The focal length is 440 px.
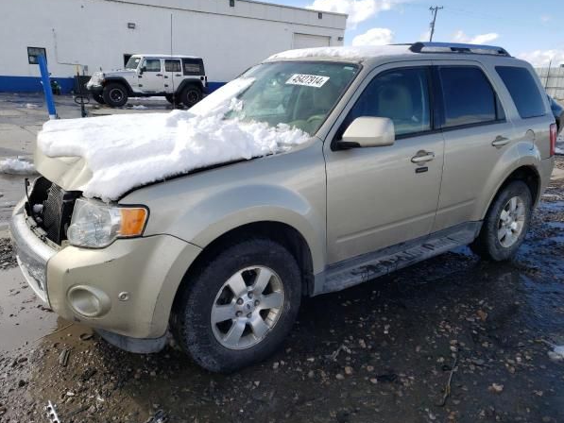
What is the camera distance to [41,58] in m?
9.53

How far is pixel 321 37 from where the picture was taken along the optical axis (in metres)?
33.8

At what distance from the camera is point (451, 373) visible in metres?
2.61

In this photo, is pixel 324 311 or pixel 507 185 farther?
pixel 507 185

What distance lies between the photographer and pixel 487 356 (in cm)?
279

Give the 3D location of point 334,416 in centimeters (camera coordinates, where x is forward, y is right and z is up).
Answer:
(225, 27, -105)

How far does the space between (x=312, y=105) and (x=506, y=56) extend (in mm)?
2286

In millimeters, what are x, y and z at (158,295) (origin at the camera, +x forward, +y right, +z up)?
(2123, -593, -401)

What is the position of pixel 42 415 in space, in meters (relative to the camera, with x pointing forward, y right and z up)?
(2.20, -1.20, -1.02)

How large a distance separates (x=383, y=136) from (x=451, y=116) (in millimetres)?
1156

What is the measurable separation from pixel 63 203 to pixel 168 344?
1103 mm

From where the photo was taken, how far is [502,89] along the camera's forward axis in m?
3.83

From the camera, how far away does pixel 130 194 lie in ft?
6.85

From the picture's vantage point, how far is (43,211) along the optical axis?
2.66 m

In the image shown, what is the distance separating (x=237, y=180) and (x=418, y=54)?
1.88 m

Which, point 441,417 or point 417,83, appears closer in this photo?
point 441,417

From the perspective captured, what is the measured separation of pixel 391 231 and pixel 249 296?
119cm

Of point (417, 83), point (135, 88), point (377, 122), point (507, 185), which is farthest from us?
point (135, 88)

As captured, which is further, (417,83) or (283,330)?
(417,83)

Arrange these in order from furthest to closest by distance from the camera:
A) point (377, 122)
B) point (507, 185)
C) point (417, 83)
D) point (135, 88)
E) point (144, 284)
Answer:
point (135, 88)
point (507, 185)
point (417, 83)
point (377, 122)
point (144, 284)

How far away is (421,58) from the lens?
129 inches

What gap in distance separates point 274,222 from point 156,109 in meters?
17.4

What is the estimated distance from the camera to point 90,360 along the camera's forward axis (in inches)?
103
